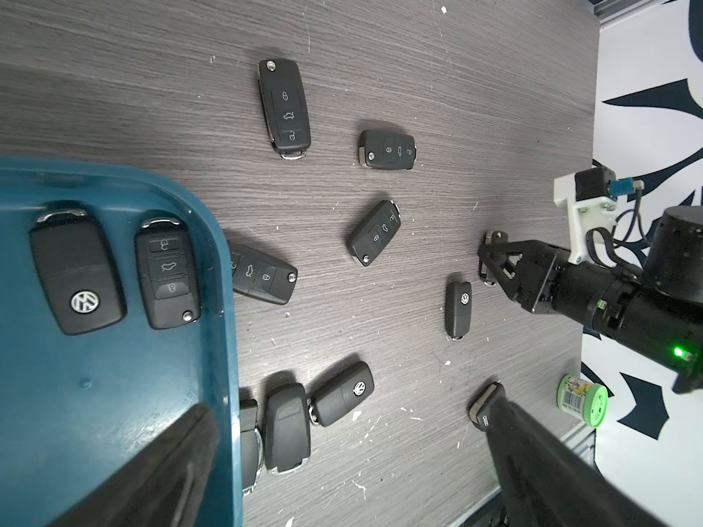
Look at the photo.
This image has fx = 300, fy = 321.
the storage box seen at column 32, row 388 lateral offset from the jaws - 19 cm left
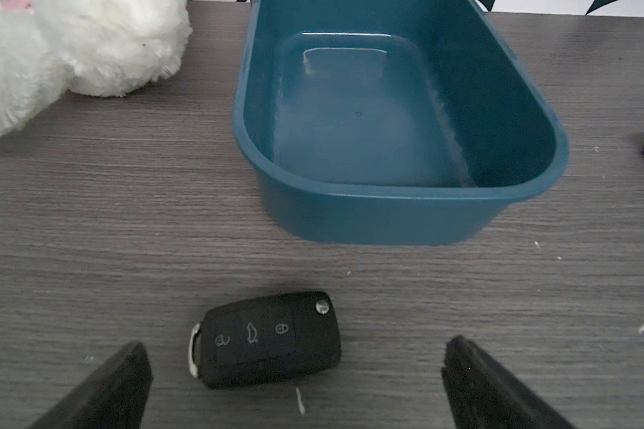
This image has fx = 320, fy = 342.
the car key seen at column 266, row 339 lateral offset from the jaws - 1 cm left
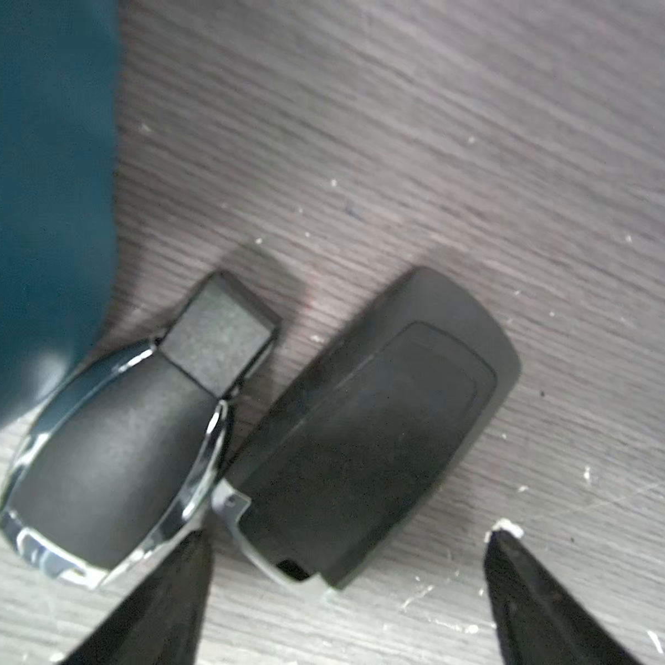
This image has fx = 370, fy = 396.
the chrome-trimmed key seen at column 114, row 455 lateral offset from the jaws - 5 cm left
